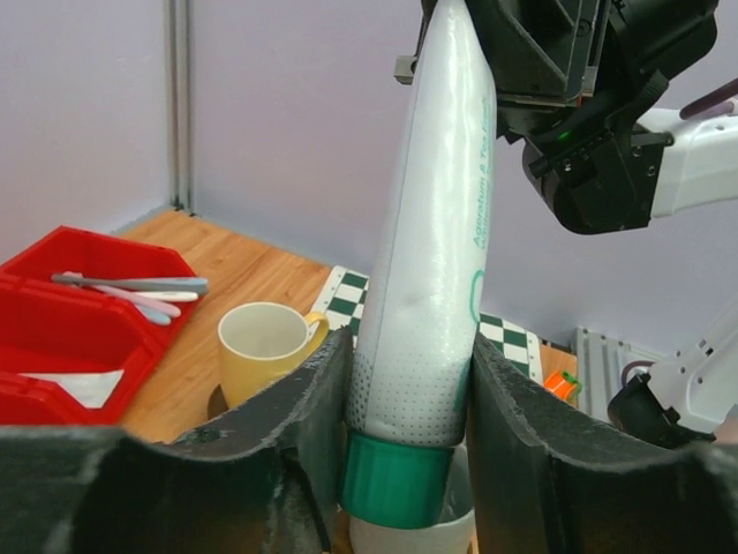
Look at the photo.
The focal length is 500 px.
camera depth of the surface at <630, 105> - 0.263 m.
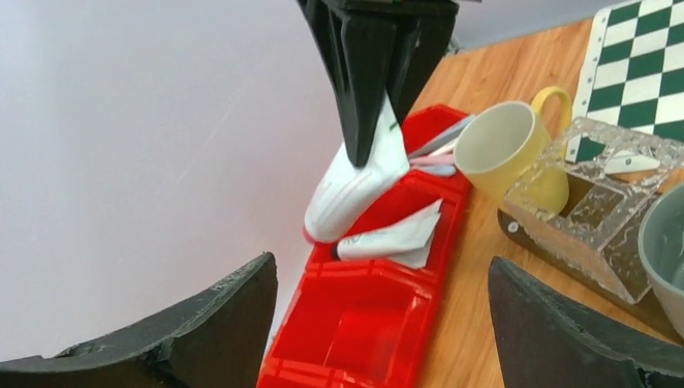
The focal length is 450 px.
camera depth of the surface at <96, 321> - 0.571 m.
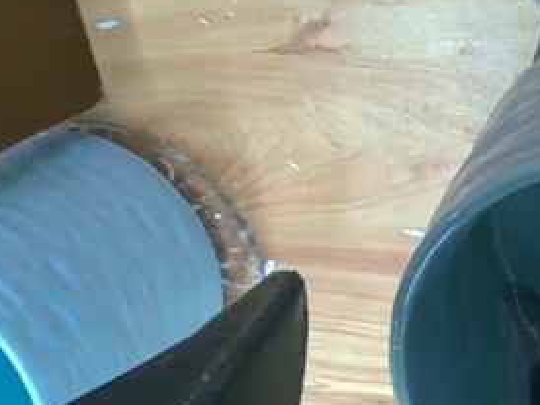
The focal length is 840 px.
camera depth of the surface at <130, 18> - 0.290 m.
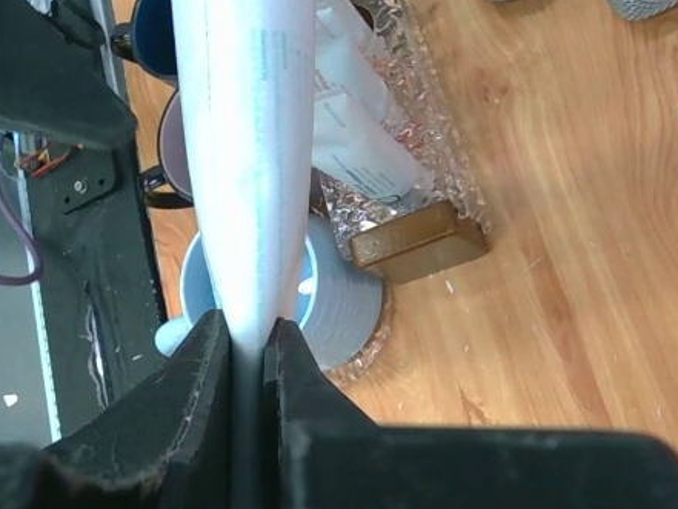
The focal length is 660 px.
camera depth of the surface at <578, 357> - 0.379 m.
